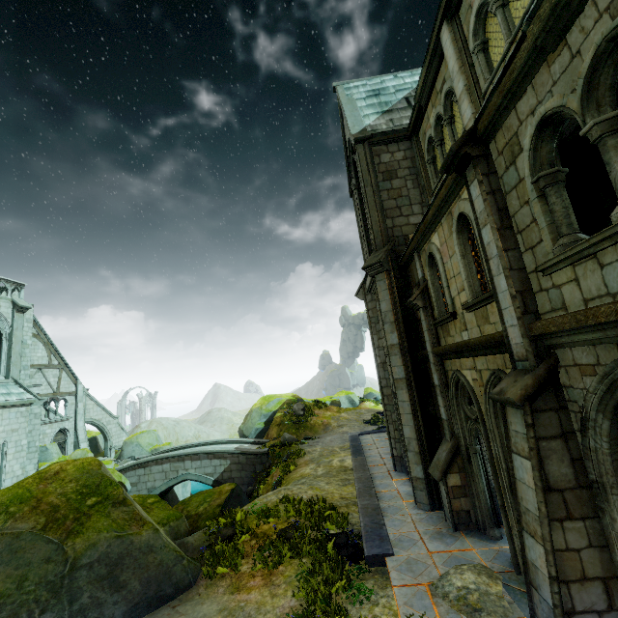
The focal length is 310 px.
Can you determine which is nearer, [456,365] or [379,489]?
[456,365]

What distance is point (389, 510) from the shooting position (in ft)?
33.6

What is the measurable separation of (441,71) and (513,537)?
12.7m

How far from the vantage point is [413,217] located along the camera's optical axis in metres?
12.4

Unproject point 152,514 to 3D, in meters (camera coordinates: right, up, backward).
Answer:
(-5.42, -7.08, -10.66)

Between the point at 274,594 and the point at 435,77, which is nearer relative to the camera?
the point at 274,594

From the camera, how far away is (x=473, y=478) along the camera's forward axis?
841 cm

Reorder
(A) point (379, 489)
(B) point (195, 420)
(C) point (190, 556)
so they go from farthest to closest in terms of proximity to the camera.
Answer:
(B) point (195, 420) → (A) point (379, 489) → (C) point (190, 556)

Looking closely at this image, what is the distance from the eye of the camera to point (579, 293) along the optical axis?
391 cm

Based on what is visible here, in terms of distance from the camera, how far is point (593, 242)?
348cm

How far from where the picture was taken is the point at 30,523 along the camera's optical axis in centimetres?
790

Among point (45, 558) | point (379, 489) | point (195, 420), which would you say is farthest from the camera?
point (195, 420)

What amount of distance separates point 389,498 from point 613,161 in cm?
1154

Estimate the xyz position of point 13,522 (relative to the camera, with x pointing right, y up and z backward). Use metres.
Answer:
(-7.53, -5.44, -7.86)

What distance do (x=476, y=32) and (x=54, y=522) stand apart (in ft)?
54.1

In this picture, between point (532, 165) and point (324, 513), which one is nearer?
point (532, 165)

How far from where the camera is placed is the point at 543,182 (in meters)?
4.32

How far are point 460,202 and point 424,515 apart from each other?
9.14 meters

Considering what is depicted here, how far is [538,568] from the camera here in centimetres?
430

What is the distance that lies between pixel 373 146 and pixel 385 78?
5.53 m

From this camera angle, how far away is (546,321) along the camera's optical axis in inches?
167

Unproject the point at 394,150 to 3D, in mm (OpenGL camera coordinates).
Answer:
(3608, 6707, -13047)

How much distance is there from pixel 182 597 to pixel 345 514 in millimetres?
4987
